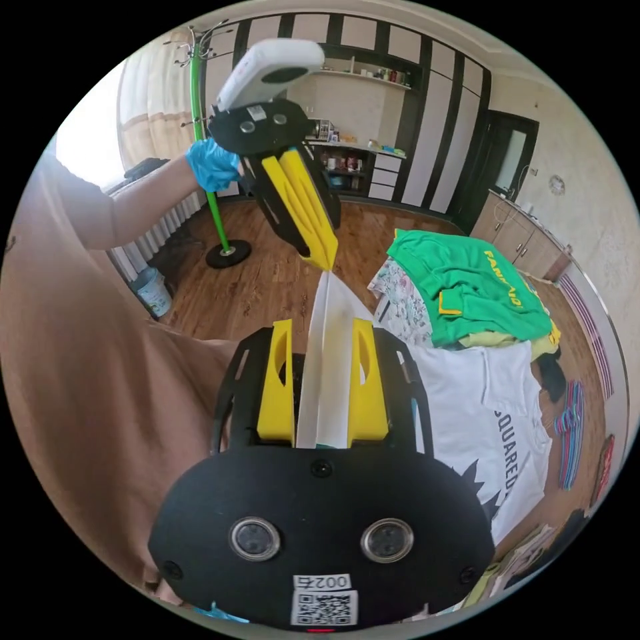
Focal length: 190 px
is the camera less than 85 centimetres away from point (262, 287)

No.

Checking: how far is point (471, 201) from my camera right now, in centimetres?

261.9 centimetres.

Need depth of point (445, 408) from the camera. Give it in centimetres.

42.0 centimetres.

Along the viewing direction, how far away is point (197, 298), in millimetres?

1654 millimetres.

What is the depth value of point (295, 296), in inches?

67.8 inches.

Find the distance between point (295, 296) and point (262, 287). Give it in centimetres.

36.3 centimetres.

